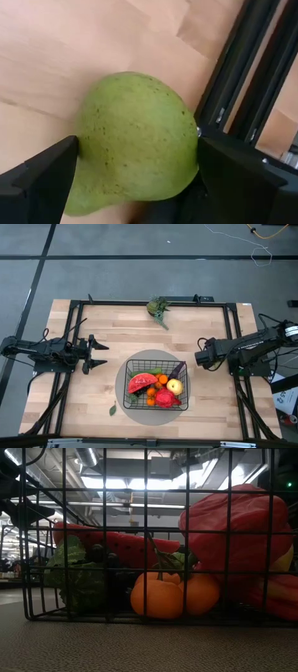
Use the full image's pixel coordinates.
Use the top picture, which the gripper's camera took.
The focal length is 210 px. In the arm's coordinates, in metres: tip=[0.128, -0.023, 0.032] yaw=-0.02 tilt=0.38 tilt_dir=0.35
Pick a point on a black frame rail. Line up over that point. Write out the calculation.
Black frame rail: pixel (236, 64)
Where the gripper would land: (142, 142)
Offset right in the image ≈ 0.116 m
Offset up in the image ≈ 0.039 m
Image right, in the arm's axes = (cos(yaw), sin(yaw)) = (cos(-0.02), sin(-0.02)) = (1.000, -0.020)
Image up, in the arm's axes = (-sin(yaw), cos(yaw)) = (0.020, 1.000)
Move = offset right * image right + offset up * image up = 0.116 * (1.000, -0.020) + 0.039 * (0.020, 1.000) = (0.117, 0.037) m
Target = tip + move = (0.128, -0.023) + (0.117, 0.037) = (0.245, 0.014) m
Length of the move = sqrt(0.117^2 + 0.037^2) = 0.123 m
Lined up already (within 0.02 m)? 0.123 >= 0.02, so no
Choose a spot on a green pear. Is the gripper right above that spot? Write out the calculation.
Green pear: pixel (136, 144)
Where the gripper would land: (142, 142)
Offset right in the image ≈ -0.009 m
Offset up in the image ≈ 0.007 m
Image right, in the arm's axes = (cos(yaw), sin(yaw)) = (cos(-0.02), sin(-0.02)) = (1.000, -0.020)
Image up, in the arm's axes = (-sin(yaw), cos(yaw)) = (0.020, 1.000)
Move = offset right * image right + offset up * image up = -0.009 * (1.000, -0.020) + 0.007 * (0.020, 1.000) = (-0.009, 0.007) m
Target = tip + move = (0.128, -0.023) + (-0.009, 0.007) = (0.119, -0.016) m
Length of the move = sqrt((-0.009)^2 + 0.007^2) = 0.011 m
Lined up (within 0.02 m)? 0.011 < 0.02, so yes
